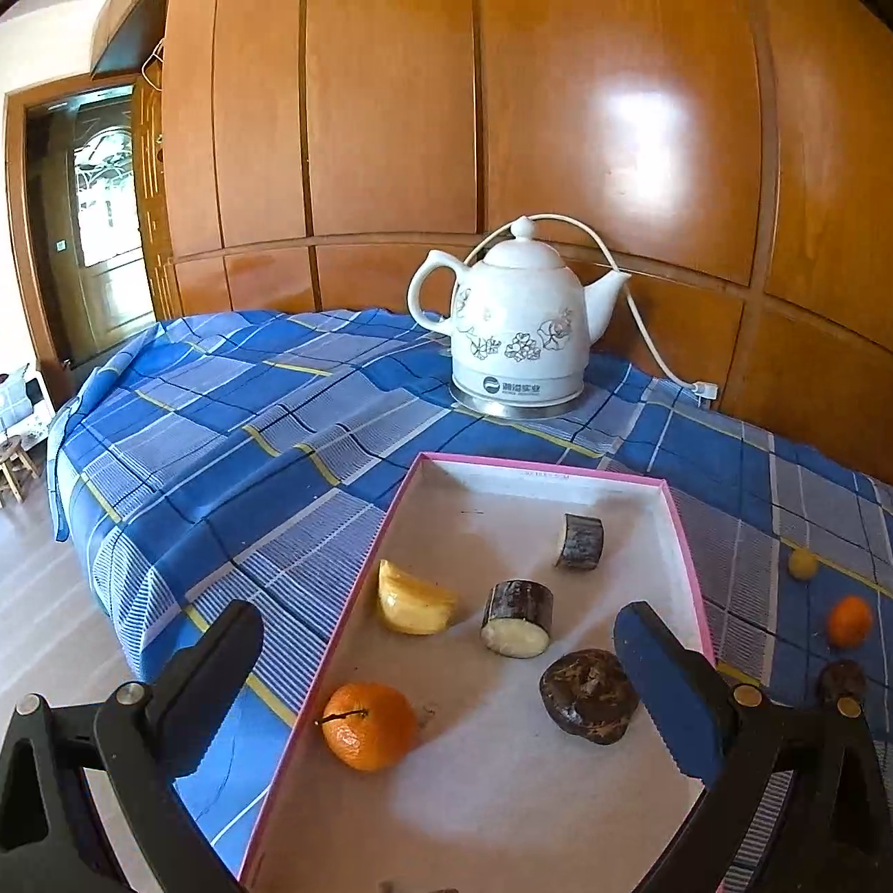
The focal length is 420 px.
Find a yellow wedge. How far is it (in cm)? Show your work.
Location: (413, 597)
Opposite edges: (377, 589), (450, 624)
Apparent span = √((450 - 377)² + (624 - 589)²) = 81 px
Real span ≈ 4.3 cm
Distance from the camera = focal length × real span / apparent span = 420 × 4.3 / 81 = 22.3 cm
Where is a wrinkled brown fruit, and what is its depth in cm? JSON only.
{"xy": [589, 694], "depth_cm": 16.2}
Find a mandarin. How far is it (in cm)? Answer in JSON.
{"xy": [368, 724], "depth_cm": 14.9}
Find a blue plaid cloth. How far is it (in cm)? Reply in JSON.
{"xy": [277, 439], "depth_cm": 38.7}
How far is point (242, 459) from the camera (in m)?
0.360
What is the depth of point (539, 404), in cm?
41.5
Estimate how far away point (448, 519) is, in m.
0.298
